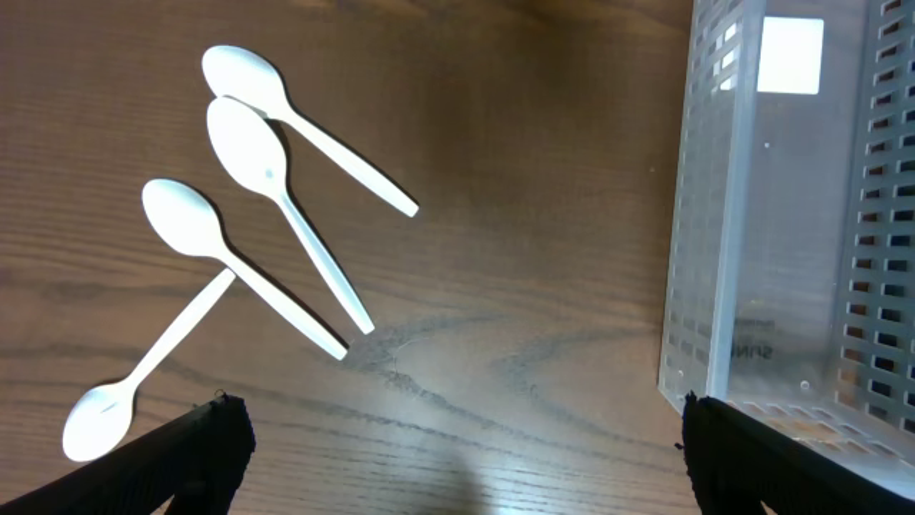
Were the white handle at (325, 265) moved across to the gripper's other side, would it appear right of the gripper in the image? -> yes
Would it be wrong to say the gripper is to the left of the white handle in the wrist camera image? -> yes
